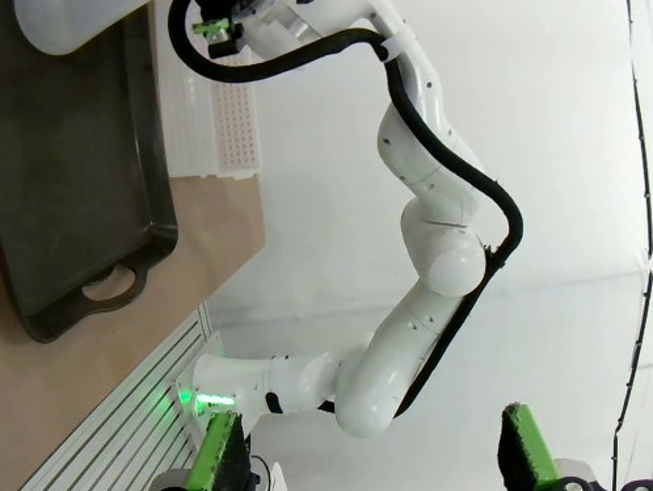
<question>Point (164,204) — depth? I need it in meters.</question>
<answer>0.555 m</answer>
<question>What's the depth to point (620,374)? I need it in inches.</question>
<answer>68.4 in</answer>
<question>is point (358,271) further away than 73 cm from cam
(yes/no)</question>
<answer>Yes</answer>
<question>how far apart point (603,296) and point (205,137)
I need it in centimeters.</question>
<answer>169.9 cm</answer>
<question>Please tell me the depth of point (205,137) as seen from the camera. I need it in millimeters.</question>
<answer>598 mm</answer>
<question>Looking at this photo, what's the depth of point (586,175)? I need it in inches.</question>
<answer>62.3 in</answer>
